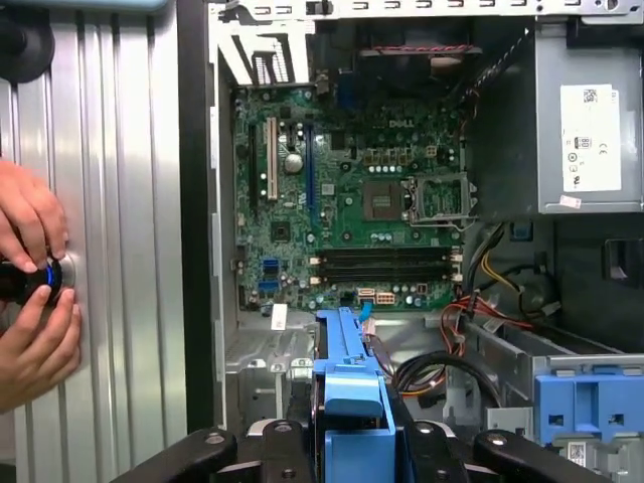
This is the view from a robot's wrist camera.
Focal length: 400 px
- depth at point 398,18: 27.6cm
- depth difference (point 15,306 farther than point 463,29): 12.3cm
- point 15,306 distance from point 470,289: 47.8cm
- depth at point 21,205: 40.2cm
- distance from camera to point 470,289: 42.4cm
- distance camera to point 55,65: 44.9cm
- point 166,216 depth estimate: 45.2cm
